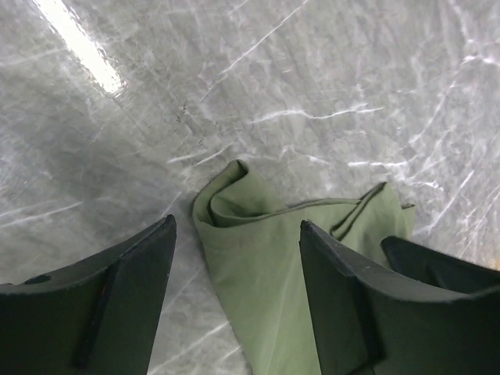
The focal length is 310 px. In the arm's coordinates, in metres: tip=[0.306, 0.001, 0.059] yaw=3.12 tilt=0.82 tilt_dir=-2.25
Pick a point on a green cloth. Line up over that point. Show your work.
Green cloth: pixel (248, 230)
Where the gripper would land: (198, 201)
Offset right in the picture ≈ 0.029 m
Offset up in the picture ≈ -0.020 m
Picture right, in the arm's axes = (cos(yaw), sin(yaw)) = (cos(3.12), sin(3.12)) = (-1.000, 0.022)
Picture up, in the arm's axes = (-sin(yaw), cos(yaw)) = (-0.022, -1.000)
Move = offset right · picture right + offset up · picture up = 0.029 · (-1.000, 0.022) + (-0.020) · (-0.022, -1.000) = (-0.029, 0.021) m
Goal = tip + move = (0.306, 0.001) + (-0.029, 0.021) = (0.277, 0.022) m
Length of the move = √((-0.029)² + 0.021²) = 0.036 m
Lined up already (within 0.02 m)? 0.036 ≥ 0.02, so no
